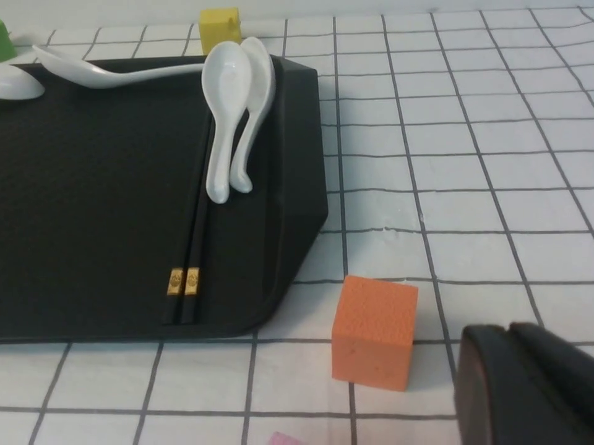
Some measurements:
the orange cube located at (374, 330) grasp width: 3.5 cm
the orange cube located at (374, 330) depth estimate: 24.4 cm
